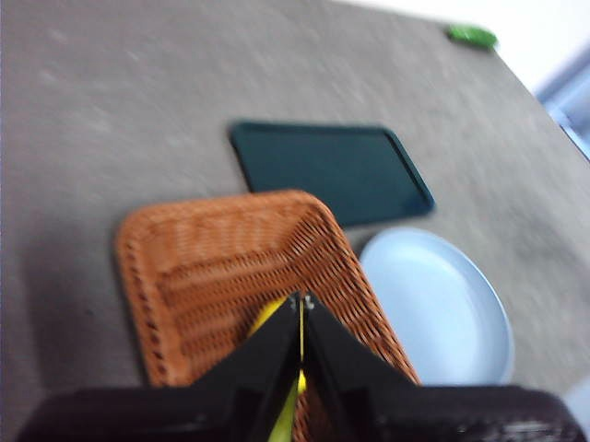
distance left right from fingers to the brown wicker basket at (204, 262)? Answer in a sentence.
Laterally, the brown wicker basket at (204, 262) lies away from the gripper tips by 4 inches to the left.
How far in the gripper's pointing direction does the brown wicker basket at (204, 262) lie beyond the fingertips? Answer in a sentence.
Only counting the approach direction, the brown wicker basket at (204, 262) is forward of the fingertip plane by 9 inches.
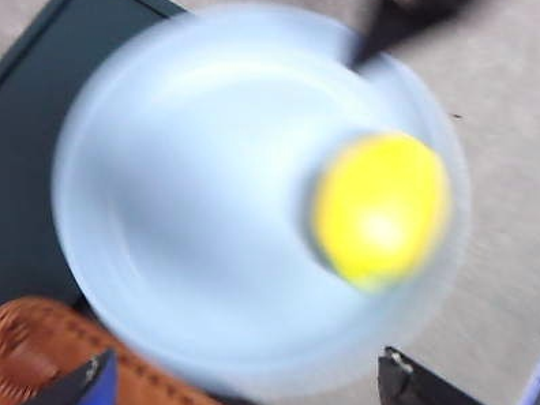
How far in the gripper's pointing direction does the lemon at (382, 197) lie beyond the fingertips? Answer in a sentence.
Only counting the approach direction, the lemon at (382, 197) is forward of the fingertip plane by 6 inches.
